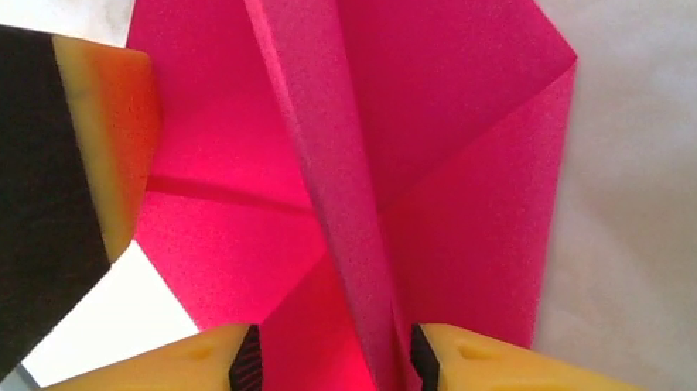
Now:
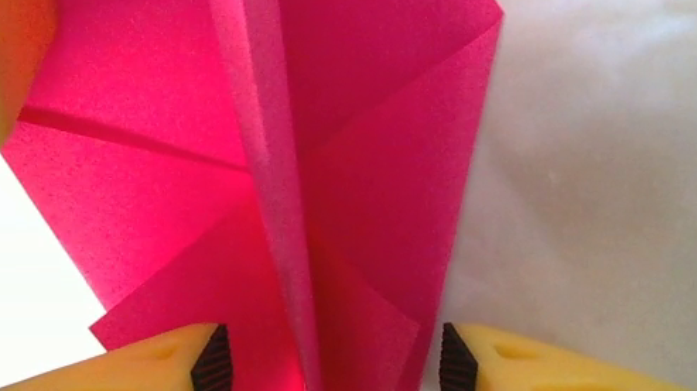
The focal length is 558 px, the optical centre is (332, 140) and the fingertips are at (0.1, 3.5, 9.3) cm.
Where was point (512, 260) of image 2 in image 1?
[607, 295]
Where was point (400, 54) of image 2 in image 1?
[481, 102]
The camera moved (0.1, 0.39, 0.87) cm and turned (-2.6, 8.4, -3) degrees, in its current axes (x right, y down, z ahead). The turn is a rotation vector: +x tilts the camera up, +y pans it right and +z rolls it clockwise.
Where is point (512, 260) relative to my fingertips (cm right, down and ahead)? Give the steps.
Match in image 1: (607, 295)
Lens distortion: small, but the point shifts too little to triangulate reliably
Depth by eye ≈ 9.2 cm
Right of the camera = (x - centre x) × depth / focal length = (512 - 332) × 9.2 / 558 = 3.0 cm
Down from the camera = (y - centre y) × depth / focal length = (260 - 140) × 9.2 / 558 = 2.0 cm
From the fingertips = (right, down, depth) - fingertips = (3.0, 2.0, 9.2) - (0.1, 3.5, 9.3) = (2.9, -1.5, -0.1) cm
If I closed now, would that point be between the fingertips? maybe
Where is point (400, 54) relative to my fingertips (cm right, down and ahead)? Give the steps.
Match in image 1: (481, 102)
Lens distortion: small
Corrected for the turn = (481, 102) rotated by (2.6, -8.4, 3) degrees = (399, 83)
Parallax in y = 83 - 54 = 29 px
Pixels from centre = 83 - 140 = -57 px
Depth = (focal length × move down - pixels from centre × move ahead) / parallax = (558 × 0.39 - (-57) × 0.87) / 29 = (217.62 - (-49.59)) / 29 = 267.21 / 29 = 9.2 cm
Right of the camera = (x - centre x) × depth / focal length = (400 - 332) × 9.2 / 558 = 1.1 cm
Down from the camera = (y - centre y) × depth / focal length = (54 - 140) × 9.2 / 558 = -1.4 cm
From the fingertips = (right, down, depth) - fingertips = (1.1, -1.4, 9.2) - (0.1, 3.5, 9.3) = (1.0, -4.9, -0.1) cm
If I closed now, would that point be between the fingertips? no
